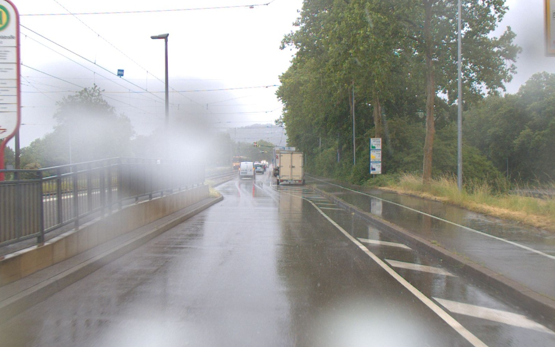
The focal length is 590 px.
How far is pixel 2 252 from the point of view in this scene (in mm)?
7104

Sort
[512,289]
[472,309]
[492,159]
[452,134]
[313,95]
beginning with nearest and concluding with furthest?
[472,309] → [512,289] → [452,134] → [492,159] → [313,95]

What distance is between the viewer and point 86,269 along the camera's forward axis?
26.5 feet

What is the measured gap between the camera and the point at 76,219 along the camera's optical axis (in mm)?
9399

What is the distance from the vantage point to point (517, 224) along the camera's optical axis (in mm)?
16087

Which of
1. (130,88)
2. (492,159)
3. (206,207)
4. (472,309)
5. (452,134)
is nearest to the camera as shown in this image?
(472,309)

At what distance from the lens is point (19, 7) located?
26.0 ft

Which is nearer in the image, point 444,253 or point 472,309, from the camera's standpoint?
point 472,309

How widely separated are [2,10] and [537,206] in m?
15.6

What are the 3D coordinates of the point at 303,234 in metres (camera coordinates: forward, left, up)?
(47.92, -2.10, -4.69)

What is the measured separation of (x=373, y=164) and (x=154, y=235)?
2833 centimetres

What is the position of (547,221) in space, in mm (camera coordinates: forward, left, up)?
(14461, -6603, -1119)

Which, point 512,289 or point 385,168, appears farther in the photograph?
point 385,168

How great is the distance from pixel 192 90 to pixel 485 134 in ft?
57.6

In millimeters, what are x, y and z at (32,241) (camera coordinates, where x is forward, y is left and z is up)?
(8066, 3310, -869)

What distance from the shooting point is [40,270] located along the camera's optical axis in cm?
759

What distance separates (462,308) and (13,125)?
19.5 ft

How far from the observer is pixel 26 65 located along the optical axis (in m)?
7.78

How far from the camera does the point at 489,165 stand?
39148 mm

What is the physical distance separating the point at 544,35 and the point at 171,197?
1033cm

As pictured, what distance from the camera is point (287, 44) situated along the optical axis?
5292 cm

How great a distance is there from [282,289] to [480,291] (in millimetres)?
2492
